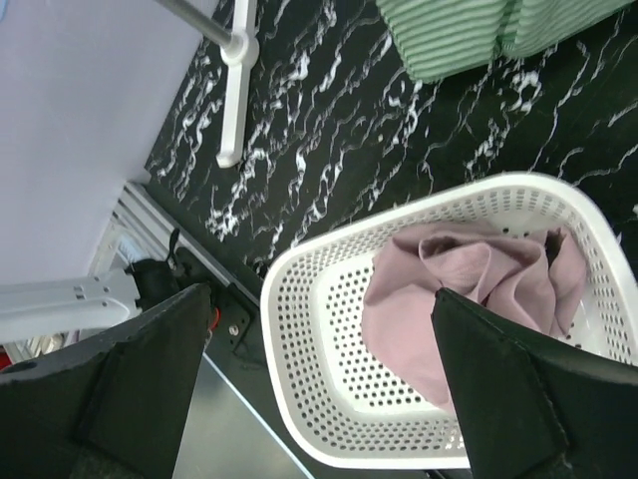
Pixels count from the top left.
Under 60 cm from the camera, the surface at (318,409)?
yes
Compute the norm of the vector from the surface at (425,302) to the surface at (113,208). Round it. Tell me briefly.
About 66 cm.
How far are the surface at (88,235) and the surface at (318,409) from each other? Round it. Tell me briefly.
They're about 59 cm apart.
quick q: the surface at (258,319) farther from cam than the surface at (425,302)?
yes
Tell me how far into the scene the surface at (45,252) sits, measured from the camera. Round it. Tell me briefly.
Its depth is about 72 cm.
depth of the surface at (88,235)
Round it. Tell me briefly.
Roughly 77 cm.
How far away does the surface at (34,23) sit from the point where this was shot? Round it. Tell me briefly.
I'd say 53 cm.
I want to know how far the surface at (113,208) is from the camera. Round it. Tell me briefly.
Depth: 78 cm.
